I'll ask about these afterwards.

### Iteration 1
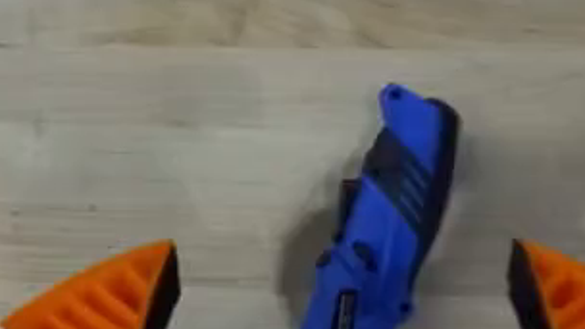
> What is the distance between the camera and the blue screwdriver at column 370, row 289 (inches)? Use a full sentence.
The z-distance from the camera to the blue screwdriver at column 370, row 289 is 13.8 inches.
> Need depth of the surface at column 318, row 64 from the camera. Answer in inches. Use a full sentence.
The z-distance from the camera to the surface at column 318, row 64 is 15.9 inches.
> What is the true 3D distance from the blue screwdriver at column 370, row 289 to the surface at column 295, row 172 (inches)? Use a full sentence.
The real-world distance between the blue screwdriver at column 370, row 289 and the surface at column 295, row 172 is approximately 3.4 inches.
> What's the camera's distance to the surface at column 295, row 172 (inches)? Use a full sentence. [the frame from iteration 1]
The range from the camera to the surface at column 295, row 172 is 15.7 inches.
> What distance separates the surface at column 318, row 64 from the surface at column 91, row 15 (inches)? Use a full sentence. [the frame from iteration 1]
Measured in 3D, the distance from the surface at column 318, row 64 to the surface at column 91, row 15 is 5.3 inches.

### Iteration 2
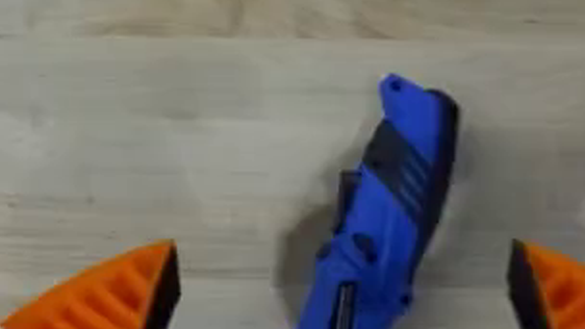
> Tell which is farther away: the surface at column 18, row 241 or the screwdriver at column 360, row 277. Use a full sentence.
Of the pair the surface at column 18, row 241 and the screwdriver at column 360, row 277, the one farther out is the surface at column 18, row 241.
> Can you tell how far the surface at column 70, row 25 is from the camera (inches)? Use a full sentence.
The surface at column 70, row 25 lies at roughly 16.4 inches from the camera.

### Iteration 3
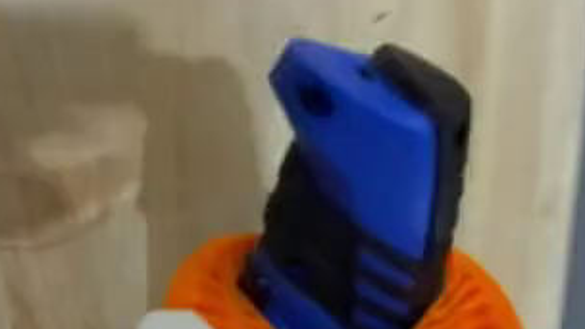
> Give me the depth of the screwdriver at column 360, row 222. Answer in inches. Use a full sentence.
The screwdriver at column 360, row 222 has a depth from the camera of 6.5 inches.
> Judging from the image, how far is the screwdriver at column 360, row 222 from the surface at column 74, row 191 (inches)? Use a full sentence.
The segment joining the screwdriver at column 360, row 222 and the surface at column 74, row 191 has a length of 4.8 inches.

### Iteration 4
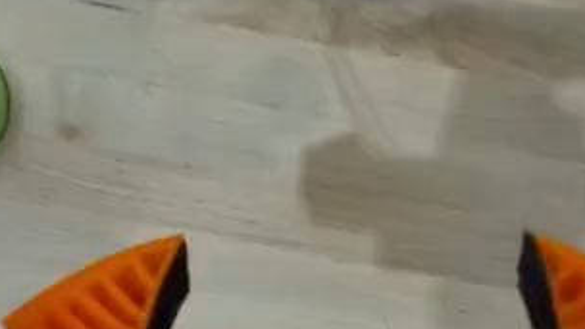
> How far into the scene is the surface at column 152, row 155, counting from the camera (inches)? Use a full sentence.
The z-distance from the camera to the surface at column 152, row 155 is 18.8 inches.
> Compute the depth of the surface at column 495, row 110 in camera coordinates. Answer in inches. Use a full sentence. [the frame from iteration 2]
The surface at column 495, row 110 lies at roughly 15.2 inches from the camera.
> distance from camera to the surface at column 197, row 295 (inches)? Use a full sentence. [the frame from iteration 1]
The estimated depth of the surface at column 197, row 295 from the camera is 15.8 inches.
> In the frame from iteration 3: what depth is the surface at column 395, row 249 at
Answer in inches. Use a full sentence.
The surface at column 395, row 249 sits 6.5 inches from the camera.
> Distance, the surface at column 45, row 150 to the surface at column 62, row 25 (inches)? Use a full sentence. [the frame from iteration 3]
The distance separating the surface at column 45, row 150 and the surface at column 62, row 25 is roughly 1.6 inches.
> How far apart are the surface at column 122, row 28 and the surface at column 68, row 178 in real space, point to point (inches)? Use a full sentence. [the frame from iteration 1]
A straight line from the surface at column 122, row 28 to the surface at column 68, row 178 would be 3.6 inches long.
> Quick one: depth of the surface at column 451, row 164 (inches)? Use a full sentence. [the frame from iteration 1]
The depth of the surface at column 451, row 164 is 14.4 inches.
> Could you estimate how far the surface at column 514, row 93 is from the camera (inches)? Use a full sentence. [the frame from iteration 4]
In camera coordinates, the surface at column 514, row 93 has a depth of 17.8 inches.
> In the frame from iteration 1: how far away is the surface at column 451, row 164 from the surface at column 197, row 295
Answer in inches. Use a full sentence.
The vector from the surface at column 197, row 295 to the surface at column 451, row 164 has a length of 6.3 inches.
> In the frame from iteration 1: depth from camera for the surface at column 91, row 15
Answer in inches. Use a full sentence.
In camera coordinates, the surface at column 91, row 15 has a depth of 16.5 inches.
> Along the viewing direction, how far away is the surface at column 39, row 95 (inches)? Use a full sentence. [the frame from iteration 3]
The estimated depth of the surface at column 39, row 95 from the camera is 9.2 inches.
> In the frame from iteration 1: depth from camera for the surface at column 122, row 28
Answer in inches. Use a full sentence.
Relative to the camera, the surface at column 122, row 28 sits at a depth of 16.4 inches.
